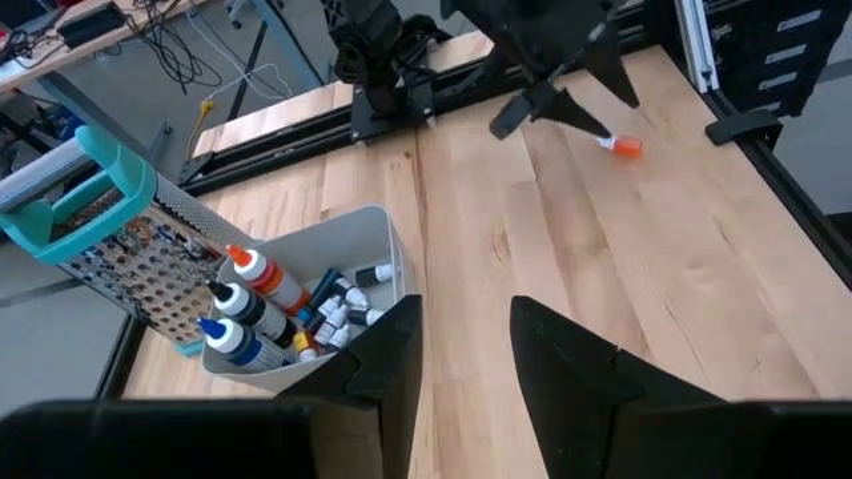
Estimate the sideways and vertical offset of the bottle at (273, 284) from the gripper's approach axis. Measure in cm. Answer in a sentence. Aligning the claw with the bottle at (273, 284) in the tool frame takes 16.9 centimetres to the left and 13.2 centimetres down.
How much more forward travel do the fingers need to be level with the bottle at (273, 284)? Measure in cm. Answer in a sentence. The forward distance from the fingertips along the tool axis to the bottle at (273, 284) is 29.8 centimetres.
